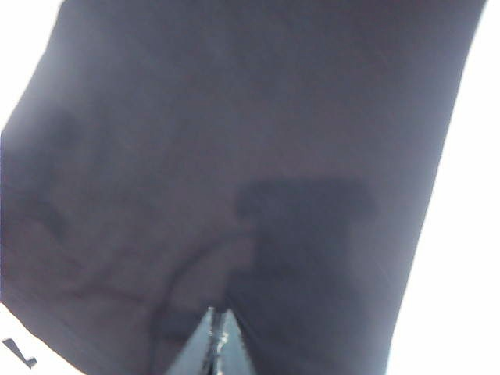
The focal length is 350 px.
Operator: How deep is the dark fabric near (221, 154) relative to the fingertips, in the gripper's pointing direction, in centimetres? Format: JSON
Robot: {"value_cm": 17.7}
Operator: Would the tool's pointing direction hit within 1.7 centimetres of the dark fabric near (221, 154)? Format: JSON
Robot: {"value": false}
